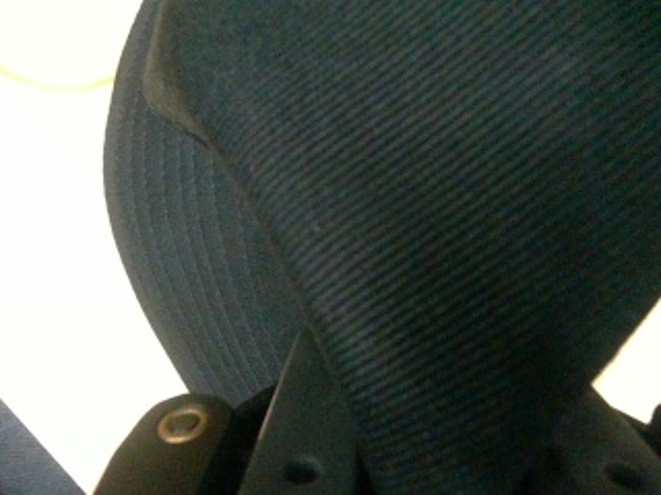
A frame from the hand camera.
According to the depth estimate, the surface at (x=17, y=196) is 29.5 cm from the camera.
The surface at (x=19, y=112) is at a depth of 29.5 cm.
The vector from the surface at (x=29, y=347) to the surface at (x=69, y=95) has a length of 16.2 cm.
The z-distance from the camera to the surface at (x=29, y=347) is 29.2 cm.
